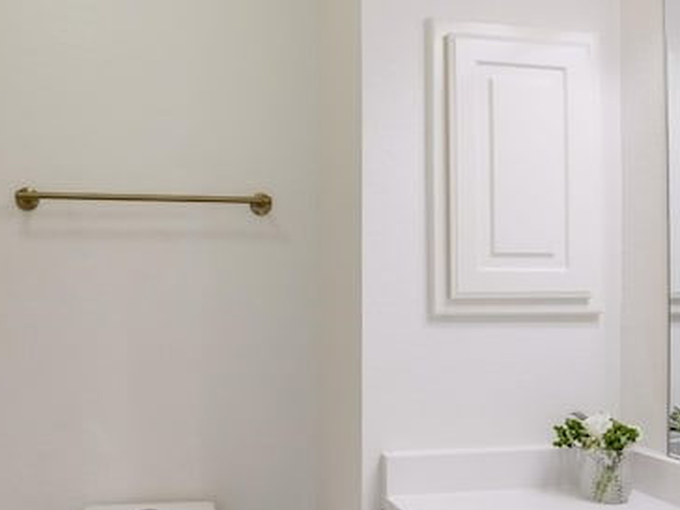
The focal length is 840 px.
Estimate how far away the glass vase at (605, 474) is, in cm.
172.5
